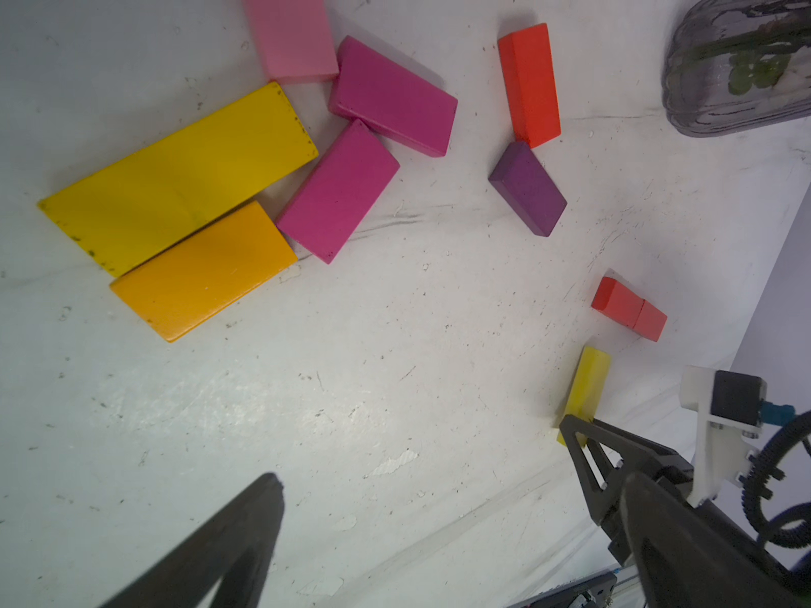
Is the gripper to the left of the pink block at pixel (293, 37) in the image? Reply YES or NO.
NO
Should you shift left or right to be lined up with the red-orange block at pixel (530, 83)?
right
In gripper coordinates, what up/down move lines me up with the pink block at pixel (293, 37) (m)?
0.114 m up
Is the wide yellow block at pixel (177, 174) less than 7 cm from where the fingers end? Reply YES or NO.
NO
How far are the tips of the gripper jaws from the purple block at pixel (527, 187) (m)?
0.178 m
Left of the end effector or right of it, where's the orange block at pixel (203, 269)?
left
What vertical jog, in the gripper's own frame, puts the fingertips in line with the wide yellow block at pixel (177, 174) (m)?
0.070 m up
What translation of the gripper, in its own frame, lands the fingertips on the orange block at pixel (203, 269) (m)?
0.103 m left / 0.036 m up / 0.067 m forward
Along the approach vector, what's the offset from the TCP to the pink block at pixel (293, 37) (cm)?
10.3 cm
